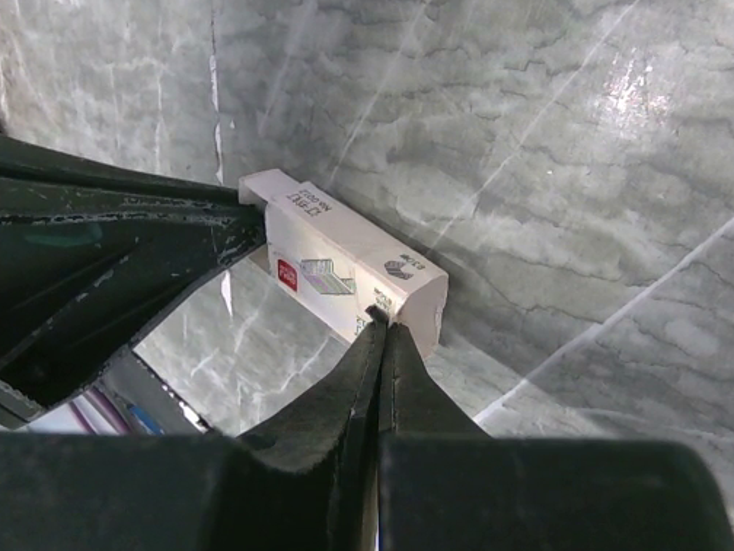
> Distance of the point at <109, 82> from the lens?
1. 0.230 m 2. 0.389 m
1
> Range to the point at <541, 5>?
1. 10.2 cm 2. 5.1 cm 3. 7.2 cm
1
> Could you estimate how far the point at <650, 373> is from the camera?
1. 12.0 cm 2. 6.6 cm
1
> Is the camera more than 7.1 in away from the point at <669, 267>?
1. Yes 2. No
2
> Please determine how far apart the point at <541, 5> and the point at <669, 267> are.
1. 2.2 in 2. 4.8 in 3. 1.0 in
1
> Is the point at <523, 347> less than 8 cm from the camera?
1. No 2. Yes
1
